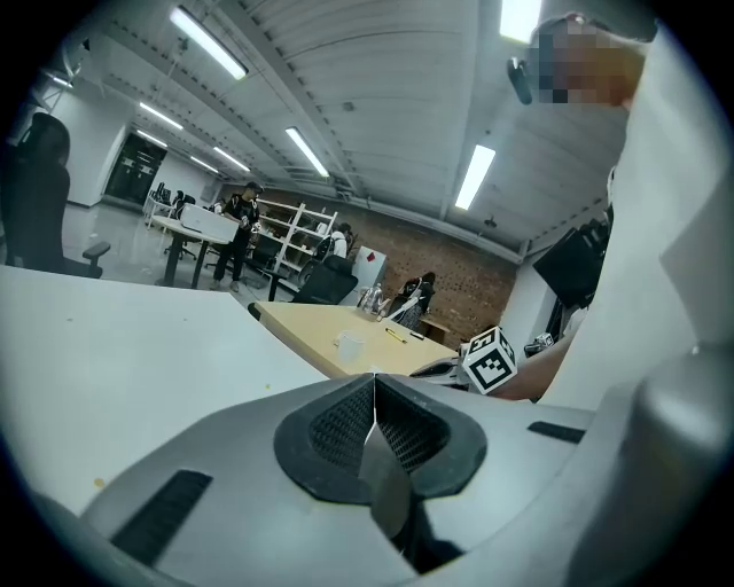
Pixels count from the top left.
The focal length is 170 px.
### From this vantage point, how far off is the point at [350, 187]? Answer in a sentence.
Relative to the camera, the point at [350, 187] sits at a depth of 356.3 centimetres.

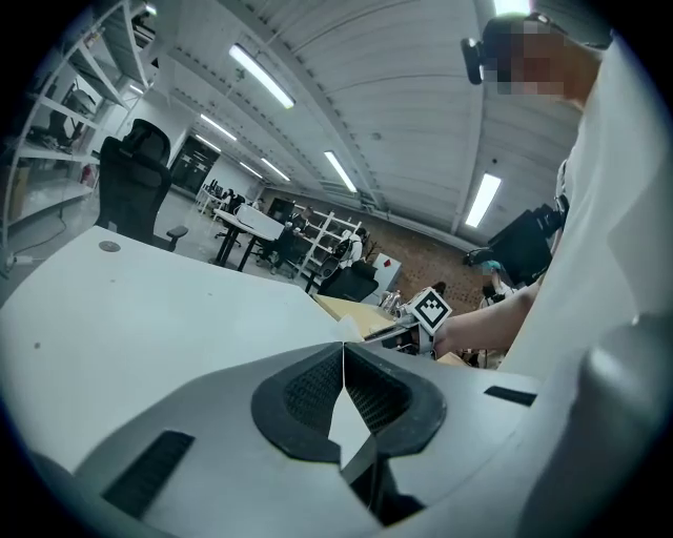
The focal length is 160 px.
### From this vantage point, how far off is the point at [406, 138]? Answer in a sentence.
Relative to the camera, the point at [406, 138] sits at a depth of 177.1 centimetres.

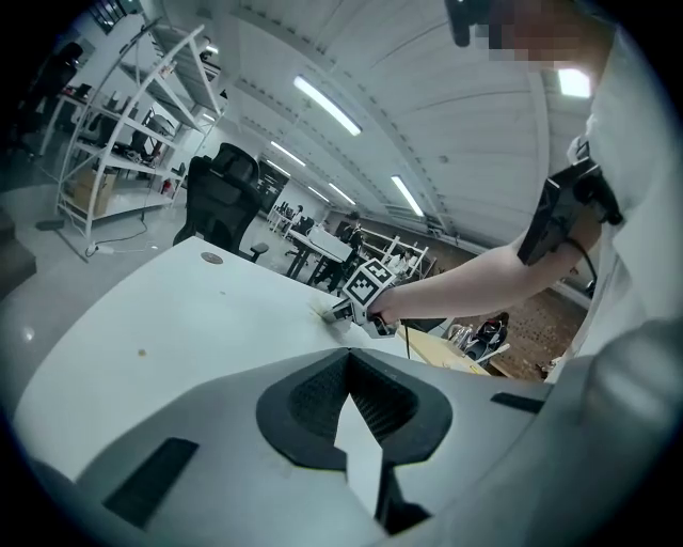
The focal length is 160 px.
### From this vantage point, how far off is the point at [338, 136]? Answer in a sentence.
Relative to the camera, the point at [338, 136] sits at a depth of 282.4 centimetres.

